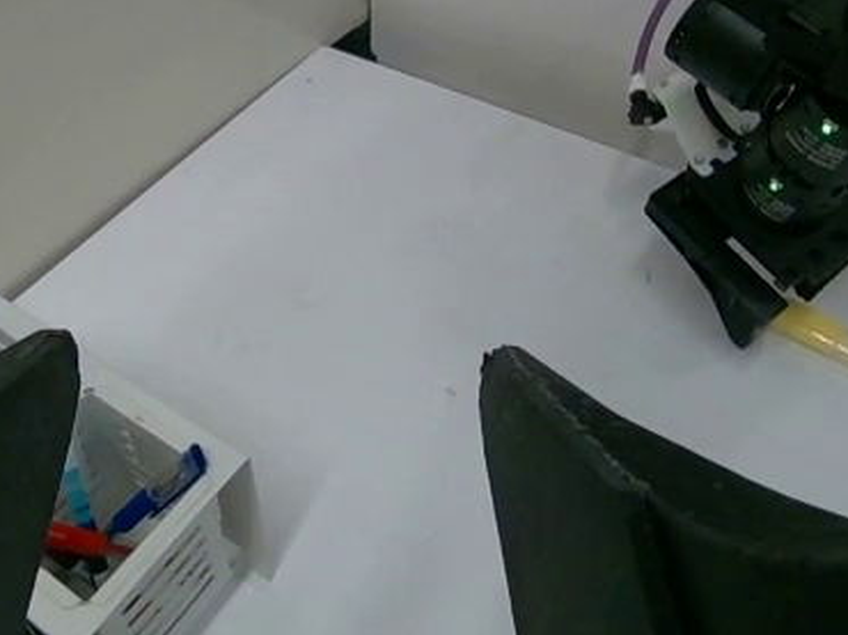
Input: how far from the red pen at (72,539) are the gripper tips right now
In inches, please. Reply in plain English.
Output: The red pen at (72,539) is located 11.2 inches from the end effector's fingertips.
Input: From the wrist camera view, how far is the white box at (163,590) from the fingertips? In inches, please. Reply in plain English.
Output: From the end effector fingertips to the white box at (163,590) it is 11.2 inches.
